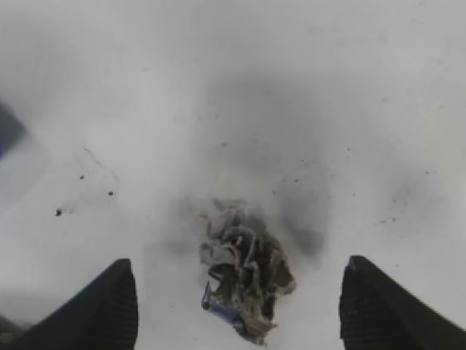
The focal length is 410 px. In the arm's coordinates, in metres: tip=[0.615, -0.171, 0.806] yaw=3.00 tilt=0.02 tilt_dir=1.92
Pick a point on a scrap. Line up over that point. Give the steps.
Scrap: pixel (242, 279)
Spot straight below the gripper: (237, 269)
Offset right in the picture ≈ 0.002 m
Offset up in the picture ≈ -0.002 m
Picture right, in the arm's axes = (cos(yaw), sin(yaw)) = (cos(3.00), sin(3.00)) = (-0.990, 0.141)
Picture up, in the arm's axes = (-sin(yaw), cos(yaw)) = (-0.141, -0.990)
Move = offset right × picture right + offset up × picture up = 0.002 × (-0.990, 0.141) + (-0.002) × (-0.141, -0.990) = (-0.002, 0.002) m
New position = tip + move = (0.615, -0.171) + (-0.002, 0.002) = (0.613, -0.169) m
Distance to move = √((-0.002)² + 0.002²) = 0.003 m
Lined up before the move (within 0.02 m)? 0.003 < 0.02, so yes
